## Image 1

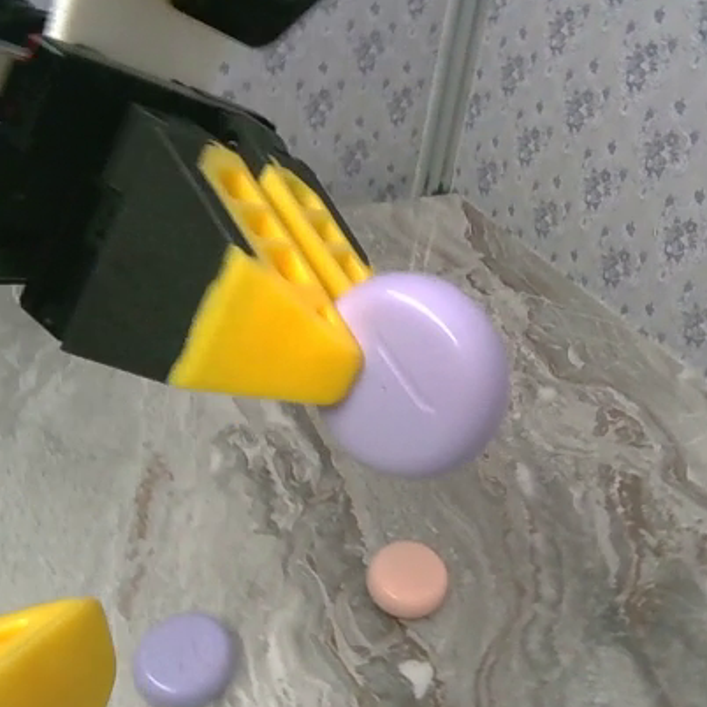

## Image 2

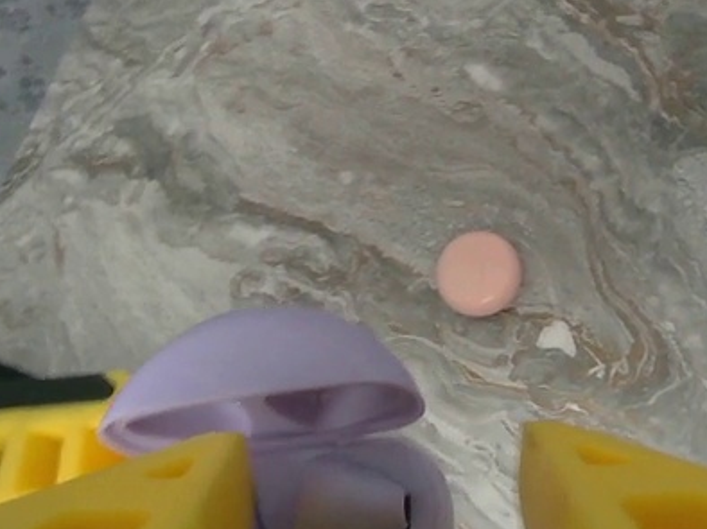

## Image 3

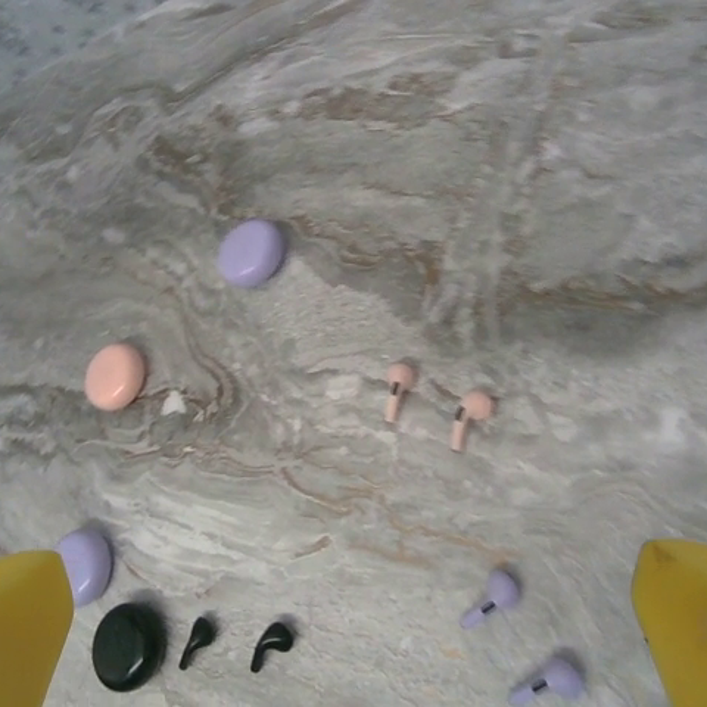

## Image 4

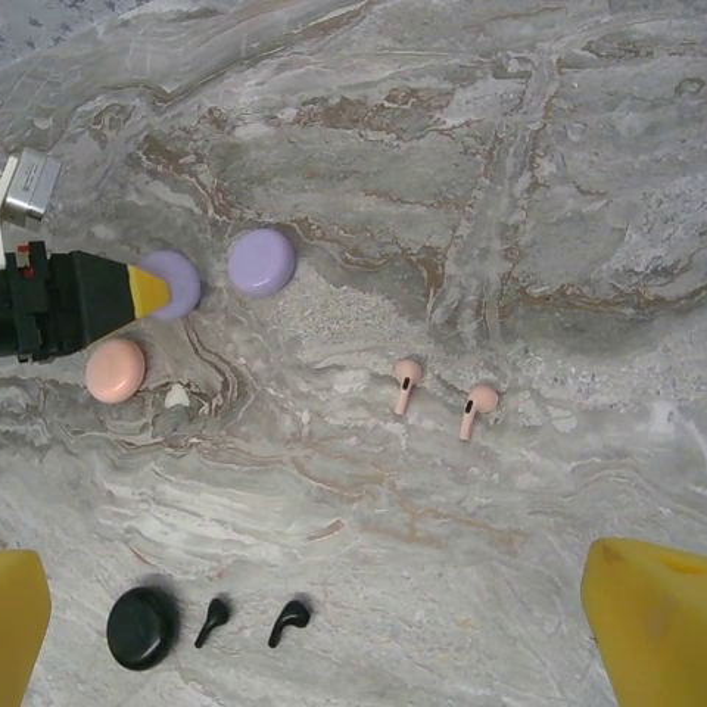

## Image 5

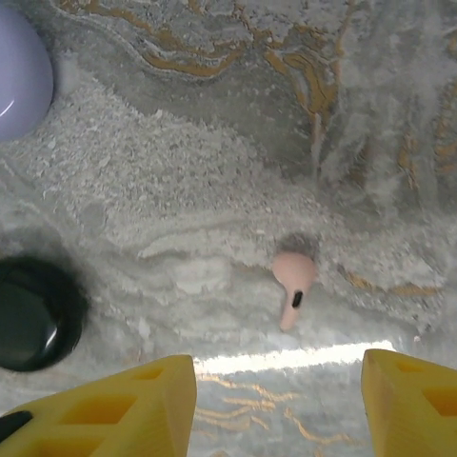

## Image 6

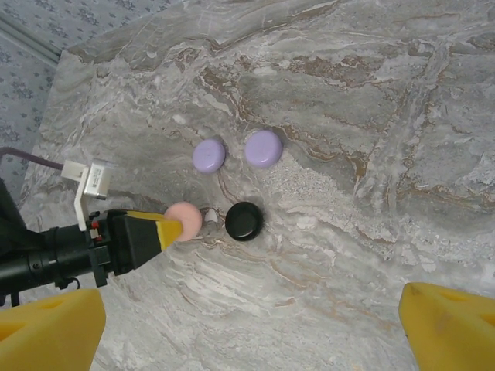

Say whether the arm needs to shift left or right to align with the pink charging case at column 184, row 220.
left
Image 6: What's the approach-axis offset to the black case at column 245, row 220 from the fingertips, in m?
0.240m
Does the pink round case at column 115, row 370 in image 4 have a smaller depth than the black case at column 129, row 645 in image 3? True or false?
false
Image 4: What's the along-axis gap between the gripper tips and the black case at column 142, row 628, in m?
0.181m
